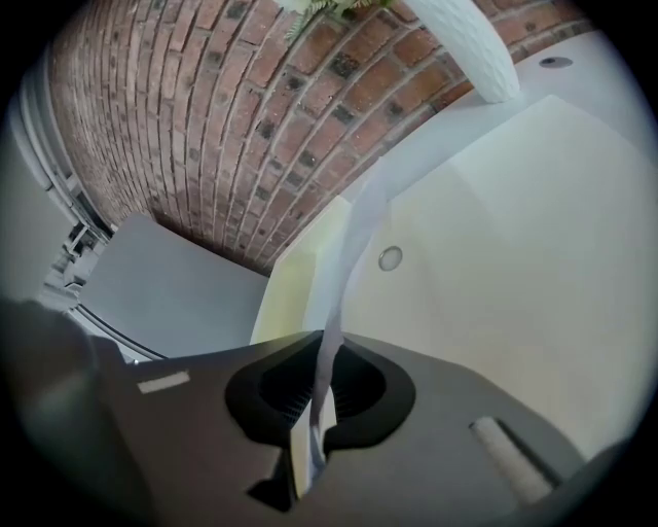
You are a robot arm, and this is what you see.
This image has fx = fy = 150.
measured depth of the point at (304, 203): 43.0cm
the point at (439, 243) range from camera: 12.2cm
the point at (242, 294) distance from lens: 65.8cm
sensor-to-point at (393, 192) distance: 20.7cm
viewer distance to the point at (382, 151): 27.7cm
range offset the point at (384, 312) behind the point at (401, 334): 2.4cm
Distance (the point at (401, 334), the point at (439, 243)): 8.6cm
